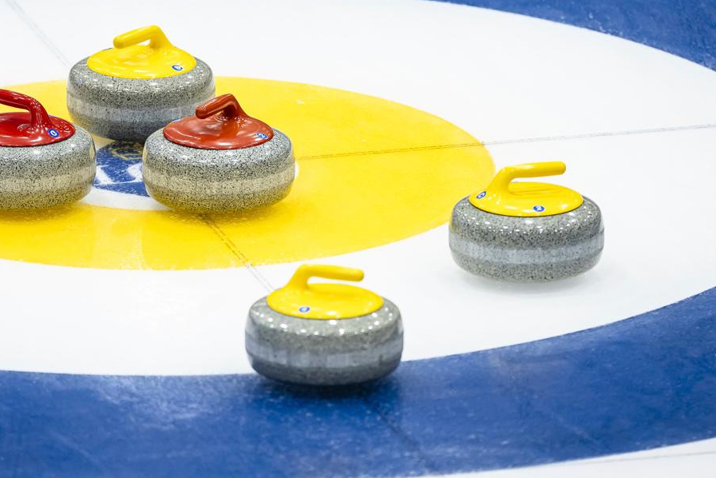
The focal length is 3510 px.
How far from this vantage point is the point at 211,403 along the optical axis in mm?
11438

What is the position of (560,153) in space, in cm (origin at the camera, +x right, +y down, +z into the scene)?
(96, -41, 1670)

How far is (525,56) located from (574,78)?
812 mm

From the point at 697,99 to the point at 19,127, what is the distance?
5.17 meters

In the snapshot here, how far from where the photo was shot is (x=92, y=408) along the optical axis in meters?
11.3

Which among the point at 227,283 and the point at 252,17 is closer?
the point at 227,283

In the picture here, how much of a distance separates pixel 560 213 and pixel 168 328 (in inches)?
63.5

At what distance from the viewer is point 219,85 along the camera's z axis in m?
18.4

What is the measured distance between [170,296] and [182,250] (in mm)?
836

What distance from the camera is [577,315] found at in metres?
13.0

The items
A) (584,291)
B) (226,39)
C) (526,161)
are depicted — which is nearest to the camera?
(584,291)

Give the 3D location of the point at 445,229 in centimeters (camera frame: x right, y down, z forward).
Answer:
(37, -4, 1470)

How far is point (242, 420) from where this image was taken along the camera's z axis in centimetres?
1120

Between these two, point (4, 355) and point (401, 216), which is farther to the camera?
point (401, 216)

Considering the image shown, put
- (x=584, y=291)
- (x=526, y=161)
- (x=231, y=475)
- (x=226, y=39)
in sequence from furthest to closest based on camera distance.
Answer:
(x=226, y=39)
(x=526, y=161)
(x=584, y=291)
(x=231, y=475)

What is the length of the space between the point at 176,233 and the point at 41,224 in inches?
23.0

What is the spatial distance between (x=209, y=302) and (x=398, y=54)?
22.3 ft

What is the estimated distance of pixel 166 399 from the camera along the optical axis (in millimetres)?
11499

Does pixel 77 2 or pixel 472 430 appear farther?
pixel 77 2

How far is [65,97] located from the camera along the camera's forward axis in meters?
17.4

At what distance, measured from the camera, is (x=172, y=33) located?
20341 millimetres

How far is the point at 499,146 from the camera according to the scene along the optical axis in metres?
16.8

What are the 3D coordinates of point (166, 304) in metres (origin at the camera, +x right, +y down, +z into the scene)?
(-0.72, 0.25, 13.11)
